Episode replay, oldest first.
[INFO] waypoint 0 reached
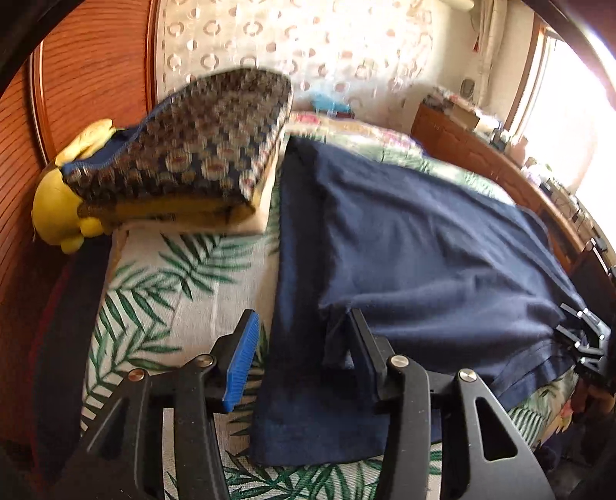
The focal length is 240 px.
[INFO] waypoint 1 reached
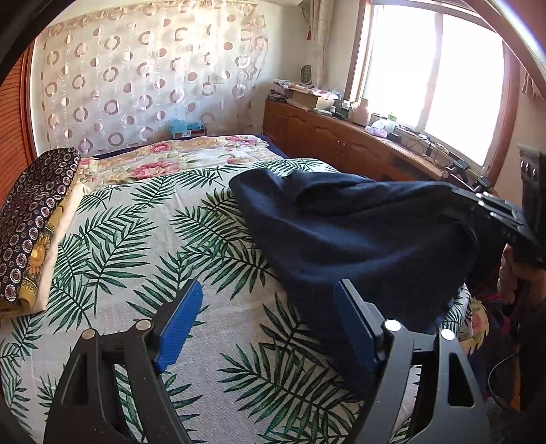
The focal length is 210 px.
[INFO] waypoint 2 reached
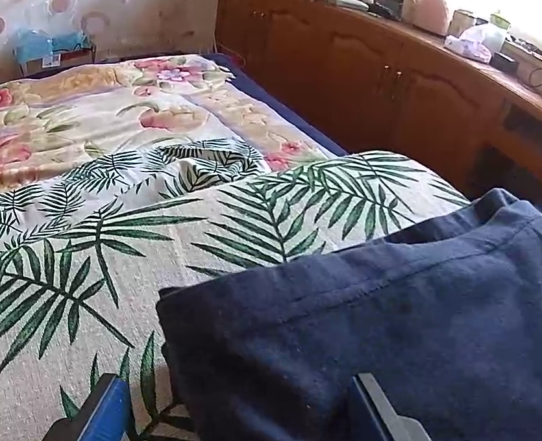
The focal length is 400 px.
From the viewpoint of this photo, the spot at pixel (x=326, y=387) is 11.4 cm away.
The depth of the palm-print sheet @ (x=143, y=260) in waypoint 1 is 19.5 cm.
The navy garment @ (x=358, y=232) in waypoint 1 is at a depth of 22.1 cm.
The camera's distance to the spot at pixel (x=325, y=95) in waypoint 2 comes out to 149.7 cm.
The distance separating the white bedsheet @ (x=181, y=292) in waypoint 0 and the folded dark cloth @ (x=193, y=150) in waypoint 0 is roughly 8.6 cm.
